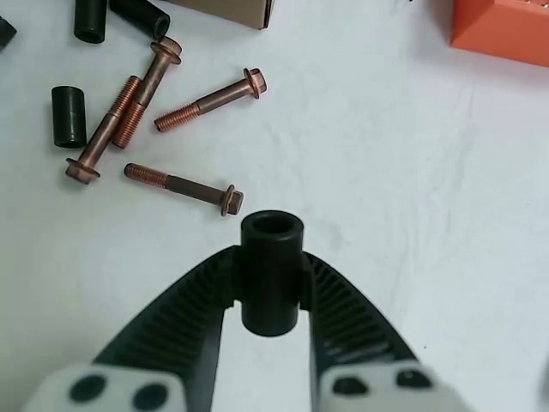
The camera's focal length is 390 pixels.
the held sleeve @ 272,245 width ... 2.4 cm
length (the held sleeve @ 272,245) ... 4.5 cm
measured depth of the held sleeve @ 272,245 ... 12.3 cm
